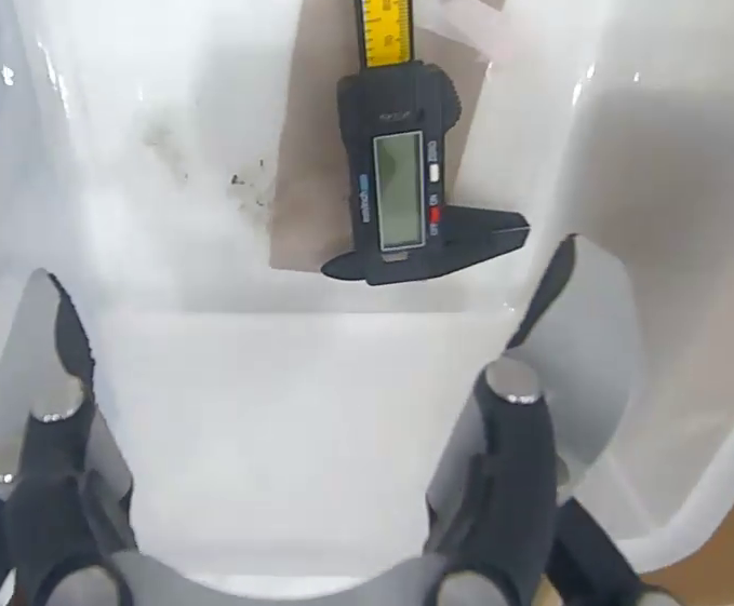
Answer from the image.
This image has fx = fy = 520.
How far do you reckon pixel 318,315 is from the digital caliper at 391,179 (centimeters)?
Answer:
7.3 cm.
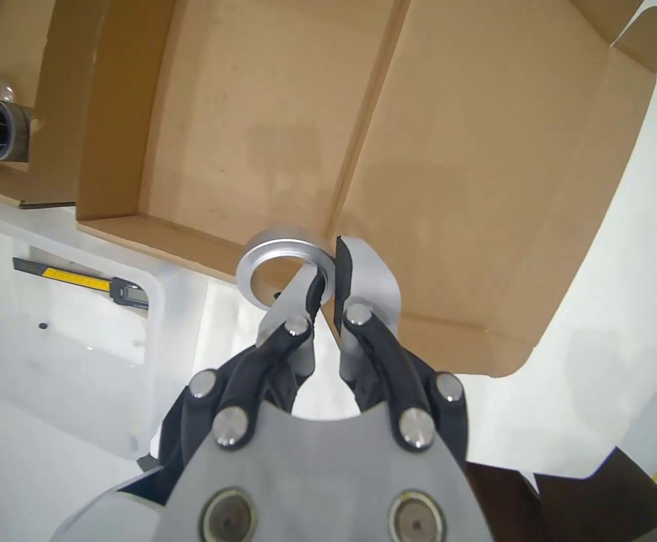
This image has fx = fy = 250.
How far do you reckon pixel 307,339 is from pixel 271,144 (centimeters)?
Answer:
20.8 cm.
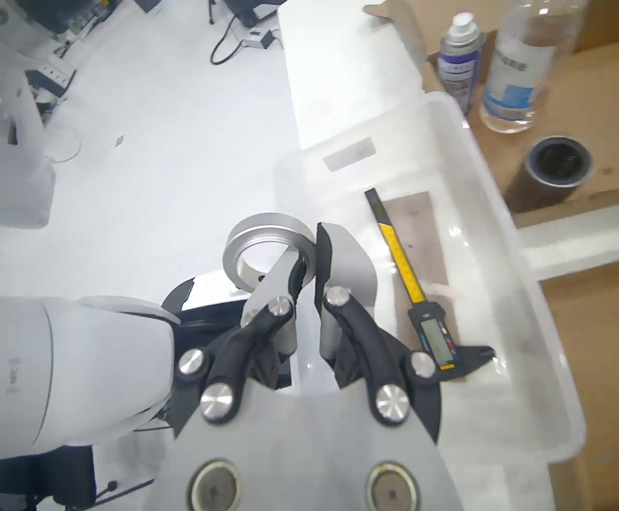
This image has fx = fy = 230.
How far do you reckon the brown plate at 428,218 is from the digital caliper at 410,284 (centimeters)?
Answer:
8.5 cm.
